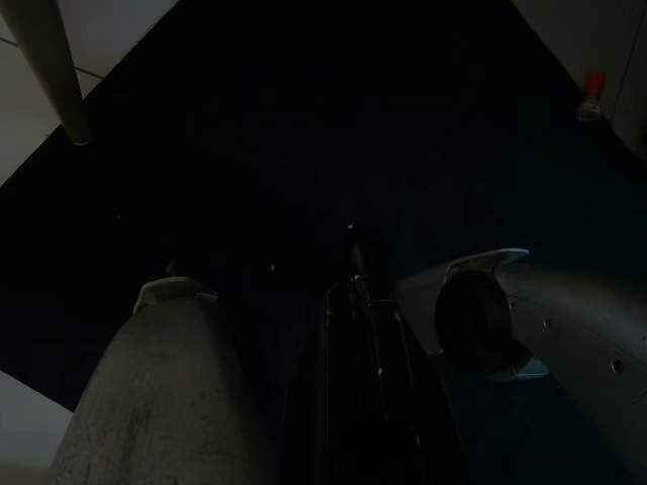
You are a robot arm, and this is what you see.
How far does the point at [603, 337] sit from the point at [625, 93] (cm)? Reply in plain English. The distance from the point at [625, 93] to the point at [603, 337] is 78.1 centimeters.
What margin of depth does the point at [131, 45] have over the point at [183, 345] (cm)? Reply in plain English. Along the optical axis, the point at [131, 45] is offset behind the point at [183, 345] by 40.7 centimeters.
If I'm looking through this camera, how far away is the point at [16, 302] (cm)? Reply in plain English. Along the camera's viewing axis, the point at [16, 302] is 55.4 centimeters out.
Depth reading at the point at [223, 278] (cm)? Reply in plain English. The point at [223, 278] sits 61.5 centimeters from the camera.
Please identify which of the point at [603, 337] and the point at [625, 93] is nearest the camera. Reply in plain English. Looking at the point at [603, 337] and the point at [625, 93], what sits nearer the lens is the point at [603, 337].
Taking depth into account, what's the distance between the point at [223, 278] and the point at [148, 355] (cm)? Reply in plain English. In the real scene, the point at [223, 278] and the point at [148, 355] are separated by 46.7 centimeters, point to point.
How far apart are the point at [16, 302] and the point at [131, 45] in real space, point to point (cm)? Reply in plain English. The segment joining the point at [16, 302] and the point at [131, 45] has a length of 40.0 centimeters.
